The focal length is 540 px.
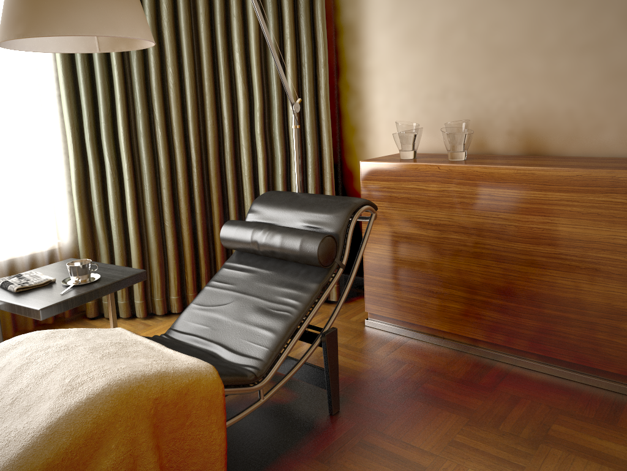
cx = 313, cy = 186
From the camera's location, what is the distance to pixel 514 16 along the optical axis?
2.61 m

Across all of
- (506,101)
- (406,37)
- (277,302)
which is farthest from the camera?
(406,37)

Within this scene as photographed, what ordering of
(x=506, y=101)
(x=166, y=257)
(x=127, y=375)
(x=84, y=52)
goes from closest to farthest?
(x=127, y=375), (x=84, y=52), (x=506, y=101), (x=166, y=257)

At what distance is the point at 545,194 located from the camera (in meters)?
2.21

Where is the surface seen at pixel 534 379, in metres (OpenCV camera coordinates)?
(0.94, 0.82, 2.29)

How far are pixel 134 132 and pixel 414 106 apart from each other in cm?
160

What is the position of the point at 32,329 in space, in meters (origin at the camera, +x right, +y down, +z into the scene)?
(-1.56, 0.79, 2.99)

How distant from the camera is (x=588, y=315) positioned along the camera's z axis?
7.15 feet

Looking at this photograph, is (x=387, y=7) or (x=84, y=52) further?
(x=387, y=7)

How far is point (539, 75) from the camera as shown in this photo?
2580mm

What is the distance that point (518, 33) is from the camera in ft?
8.57

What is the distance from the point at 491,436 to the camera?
6.30 feet

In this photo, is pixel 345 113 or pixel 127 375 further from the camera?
pixel 345 113

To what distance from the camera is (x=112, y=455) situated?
1.35 m

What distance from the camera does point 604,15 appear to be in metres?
2.37

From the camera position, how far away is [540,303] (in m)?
2.29

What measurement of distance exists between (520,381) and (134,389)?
1621 millimetres

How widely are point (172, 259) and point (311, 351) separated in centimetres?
141

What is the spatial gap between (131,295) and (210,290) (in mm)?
1136

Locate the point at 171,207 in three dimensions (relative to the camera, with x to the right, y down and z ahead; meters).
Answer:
(-0.82, 0.12, 3.11)

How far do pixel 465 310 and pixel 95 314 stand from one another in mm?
2109

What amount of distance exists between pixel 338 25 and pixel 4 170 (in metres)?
2.04

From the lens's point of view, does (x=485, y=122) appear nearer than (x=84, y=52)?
No
